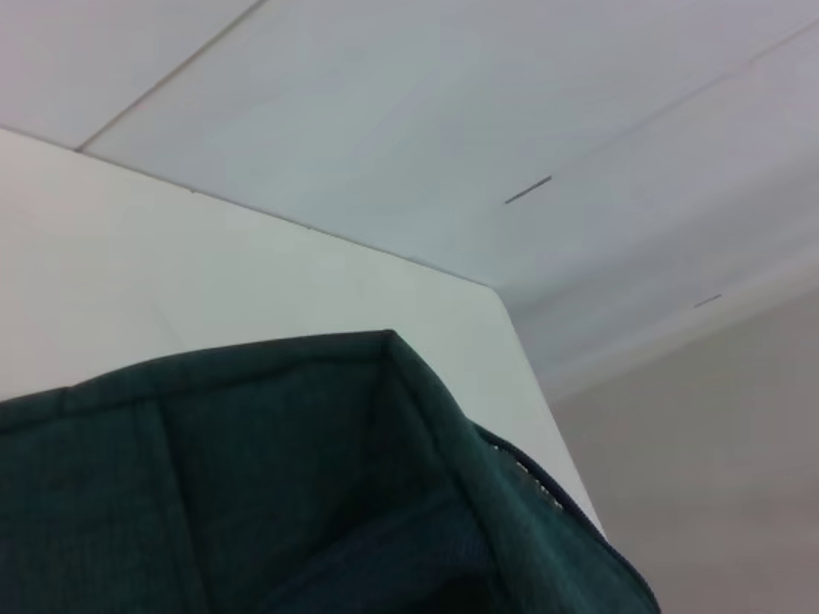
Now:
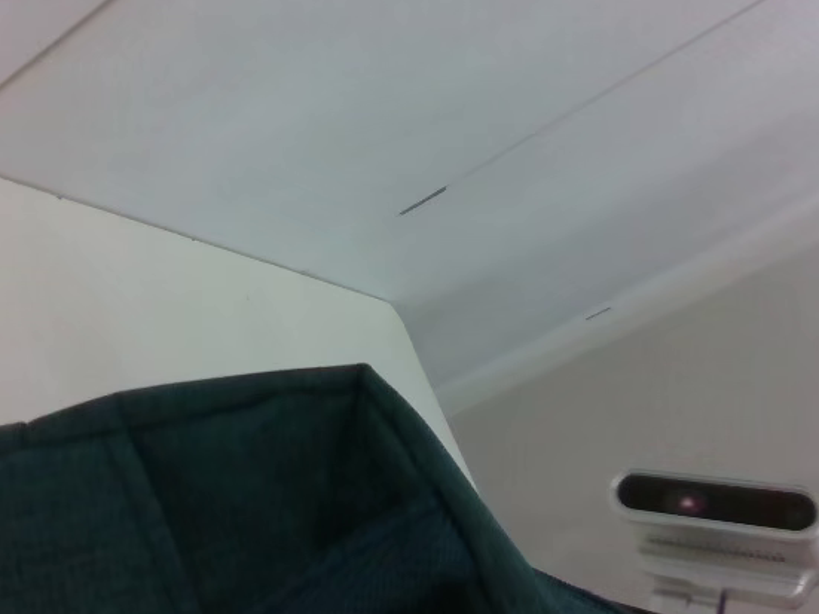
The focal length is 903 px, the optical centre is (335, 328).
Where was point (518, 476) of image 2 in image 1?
[621, 464]
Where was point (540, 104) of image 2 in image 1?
[645, 97]
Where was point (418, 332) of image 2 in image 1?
[521, 318]
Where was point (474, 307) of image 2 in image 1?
[578, 294]
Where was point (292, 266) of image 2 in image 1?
[398, 254]
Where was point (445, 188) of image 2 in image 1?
[549, 178]
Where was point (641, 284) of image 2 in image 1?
[753, 273]
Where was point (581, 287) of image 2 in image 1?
[690, 275]
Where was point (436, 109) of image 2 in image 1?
[541, 103]
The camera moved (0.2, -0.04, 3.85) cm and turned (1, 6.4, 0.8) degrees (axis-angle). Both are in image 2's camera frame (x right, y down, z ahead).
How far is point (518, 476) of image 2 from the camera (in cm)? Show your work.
In image 1: (621, 464)
Lens distortion: small
Corrected for the turn = (621, 464) rotated by (-1, -6.4, -0.8) degrees = (516, 473)
Shift in y = 473 - 476 = -3 px, too small to triangulate
Depth by eye ≈ 156.5 cm
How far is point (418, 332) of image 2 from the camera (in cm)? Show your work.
In image 1: (521, 318)
Lens distortion: small
Corrected for the turn = (521, 318) rotated by (-1, -6.4, -0.8) degrees = (418, 332)
Shift in x = 418 - 418 = 0 px, too small to triangulate
Depth by eye ≈ 107.6 cm
